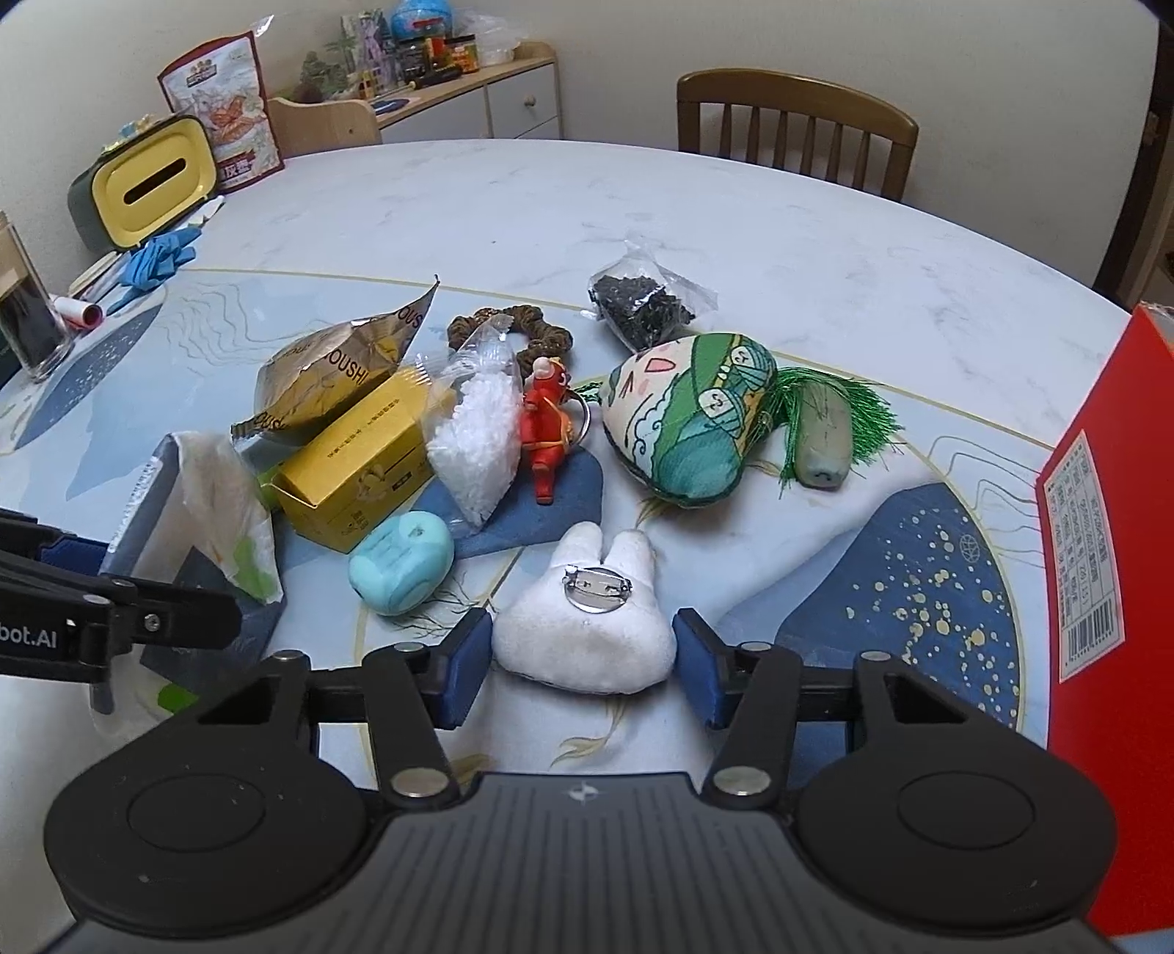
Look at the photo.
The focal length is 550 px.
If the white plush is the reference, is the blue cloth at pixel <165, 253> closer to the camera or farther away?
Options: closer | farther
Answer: farther
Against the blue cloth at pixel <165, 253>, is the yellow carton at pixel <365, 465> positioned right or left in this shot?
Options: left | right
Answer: right
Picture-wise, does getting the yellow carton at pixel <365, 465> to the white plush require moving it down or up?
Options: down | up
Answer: down
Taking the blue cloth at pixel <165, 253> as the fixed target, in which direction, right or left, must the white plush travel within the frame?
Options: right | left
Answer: left
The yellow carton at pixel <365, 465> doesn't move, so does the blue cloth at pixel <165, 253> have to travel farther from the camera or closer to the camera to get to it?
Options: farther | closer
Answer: closer
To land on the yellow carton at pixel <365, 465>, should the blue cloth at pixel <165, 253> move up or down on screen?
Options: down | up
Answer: down
